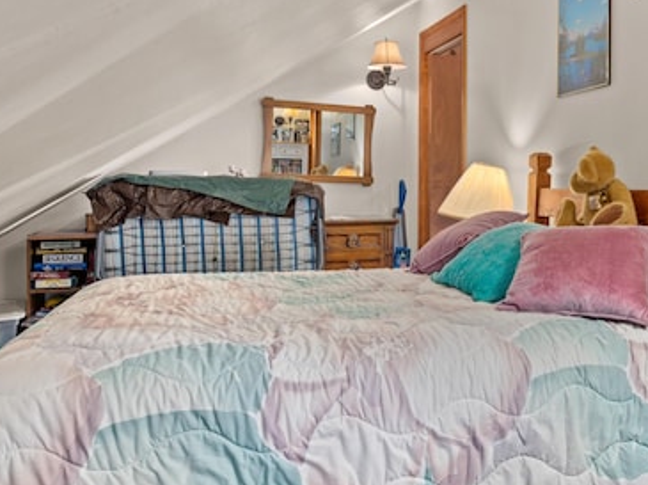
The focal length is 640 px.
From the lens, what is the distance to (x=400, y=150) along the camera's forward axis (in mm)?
5053

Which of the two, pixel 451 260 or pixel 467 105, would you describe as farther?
pixel 467 105

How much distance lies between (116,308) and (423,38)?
3534mm

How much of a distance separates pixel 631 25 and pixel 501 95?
1.12 metres

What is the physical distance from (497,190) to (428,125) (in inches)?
58.9

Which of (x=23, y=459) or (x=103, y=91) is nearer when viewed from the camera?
(x=23, y=459)

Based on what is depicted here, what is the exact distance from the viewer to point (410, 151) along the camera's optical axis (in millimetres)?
4961

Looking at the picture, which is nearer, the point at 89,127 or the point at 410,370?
the point at 410,370

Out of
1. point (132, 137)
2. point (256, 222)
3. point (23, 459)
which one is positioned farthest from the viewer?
point (256, 222)

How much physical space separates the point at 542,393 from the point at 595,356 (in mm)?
177

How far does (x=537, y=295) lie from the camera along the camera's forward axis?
5.58 feet

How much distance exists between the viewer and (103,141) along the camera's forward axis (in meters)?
2.43

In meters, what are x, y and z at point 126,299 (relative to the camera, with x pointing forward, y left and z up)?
(2.08, 0.61, -0.18)

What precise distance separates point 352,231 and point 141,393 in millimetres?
2951

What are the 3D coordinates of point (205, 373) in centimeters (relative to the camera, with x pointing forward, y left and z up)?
(132, 23, -26)

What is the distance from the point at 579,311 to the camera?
63.3 inches

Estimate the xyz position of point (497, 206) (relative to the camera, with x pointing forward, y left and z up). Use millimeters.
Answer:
(3262, -920, 187)

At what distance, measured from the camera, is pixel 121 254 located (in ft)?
12.0

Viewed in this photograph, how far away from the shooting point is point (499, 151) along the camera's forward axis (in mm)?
3531

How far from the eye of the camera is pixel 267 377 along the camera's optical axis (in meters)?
1.32

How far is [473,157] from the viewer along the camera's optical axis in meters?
3.86

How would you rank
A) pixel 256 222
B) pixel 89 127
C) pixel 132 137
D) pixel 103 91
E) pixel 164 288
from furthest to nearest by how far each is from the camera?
pixel 256 222 > pixel 132 137 > pixel 164 288 > pixel 89 127 > pixel 103 91

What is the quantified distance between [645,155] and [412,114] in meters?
2.72
